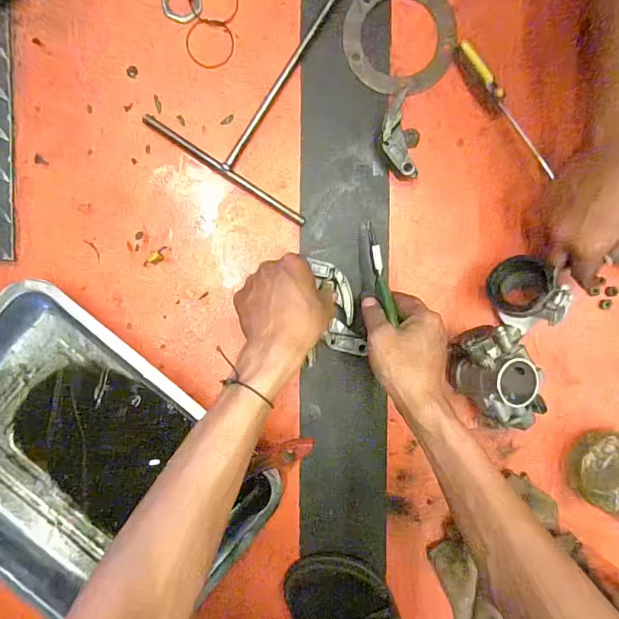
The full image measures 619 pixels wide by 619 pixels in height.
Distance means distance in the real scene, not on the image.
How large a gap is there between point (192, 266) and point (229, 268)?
40 millimetres

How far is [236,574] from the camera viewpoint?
0.446m

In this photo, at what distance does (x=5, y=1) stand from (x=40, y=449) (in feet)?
1.560

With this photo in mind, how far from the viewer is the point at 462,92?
1.544ft

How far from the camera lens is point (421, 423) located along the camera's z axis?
31.8cm

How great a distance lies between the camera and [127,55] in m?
0.446

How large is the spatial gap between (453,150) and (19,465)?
1.926 ft

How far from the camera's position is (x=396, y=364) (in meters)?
0.338

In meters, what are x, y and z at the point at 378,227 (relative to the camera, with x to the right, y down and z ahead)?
(0.074, -0.088, 0.458)

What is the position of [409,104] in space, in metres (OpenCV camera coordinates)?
(0.108, -0.221, 0.465)

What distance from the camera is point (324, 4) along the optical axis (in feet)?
1.503

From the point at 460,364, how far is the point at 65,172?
0.465 meters

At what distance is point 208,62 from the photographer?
453 millimetres

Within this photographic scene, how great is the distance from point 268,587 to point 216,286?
33.9 cm

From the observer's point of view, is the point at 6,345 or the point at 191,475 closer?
the point at 191,475

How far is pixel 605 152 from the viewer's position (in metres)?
0.351

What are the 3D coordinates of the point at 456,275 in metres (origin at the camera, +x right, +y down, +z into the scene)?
(0.161, -0.036, 0.465)

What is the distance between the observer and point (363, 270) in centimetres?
45.1

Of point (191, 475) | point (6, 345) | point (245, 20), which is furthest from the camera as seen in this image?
point (245, 20)

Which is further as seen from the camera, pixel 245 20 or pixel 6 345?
pixel 245 20

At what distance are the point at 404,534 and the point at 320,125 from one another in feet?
1.505

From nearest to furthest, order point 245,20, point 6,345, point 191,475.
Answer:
point 191,475
point 6,345
point 245,20
